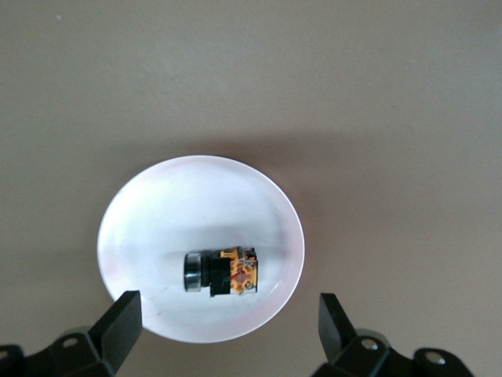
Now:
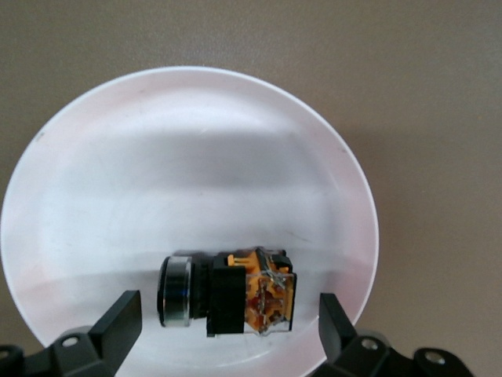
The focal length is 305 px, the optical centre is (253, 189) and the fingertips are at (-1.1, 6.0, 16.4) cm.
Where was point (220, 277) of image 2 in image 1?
[216, 263]
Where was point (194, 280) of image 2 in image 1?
[202, 265]
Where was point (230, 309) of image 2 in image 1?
[222, 281]
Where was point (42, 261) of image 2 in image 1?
[115, 258]
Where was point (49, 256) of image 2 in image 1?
[119, 255]
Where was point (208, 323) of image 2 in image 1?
[210, 289]
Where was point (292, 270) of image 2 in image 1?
[256, 258]
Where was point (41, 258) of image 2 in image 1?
[114, 256]
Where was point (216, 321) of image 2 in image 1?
[215, 288]
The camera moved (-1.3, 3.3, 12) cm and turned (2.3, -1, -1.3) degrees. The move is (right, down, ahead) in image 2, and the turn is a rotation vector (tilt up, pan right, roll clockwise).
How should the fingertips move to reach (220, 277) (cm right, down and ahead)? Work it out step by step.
Same point in image 1: (216, 263)
Lens distortion: small
Corrected for the turn = (216, 263) rotated by (-2.3, 1, 1.3) degrees = (219, 275)
Parallax in y = 275 − 277 = -2 px, too small to triangulate
Estimated depth ≈ 14.4 cm
Right of the camera = (x − centre x) × depth / focal length = (220 − 253) × 14.4 / 305 = -1.6 cm
Down from the camera = (y − centre y) × depth / focal length = (277 − 189) × 14.4 / 305 = 4.2 cm
Offset = (right, down, depth) − fingertips = (-1.6, 4.2, 14.4) − (-1.1, 6.0, 16.4) = (-0.5, -1.8, -2.0) cm
Would the fingertips close on that exact spot? no
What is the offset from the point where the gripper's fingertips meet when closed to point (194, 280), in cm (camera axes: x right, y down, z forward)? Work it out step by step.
Same point in image 1: (202, 265)
Lens distortion: small, but the parallax is too slight for a reliable depth
Estimated depth ≈ 14.9 cm
Right of the camera = (x − centre x) × depth / focal length = (194 − 253) × 14.9 / 305 = -2.9 cm
Down from the camera = (y − centre y) × depth / focal length = (280 − 189) × 14.9 / 305 = 4.4 cm
Offset = (right, down, depth) − fingertips = (-2.9, 4.4, 14.9) − (-1.1, 6.0, 16.4) = (-1.8, -1.6, -1.5) cm
Would the fingertips close on that exact spot? maybe
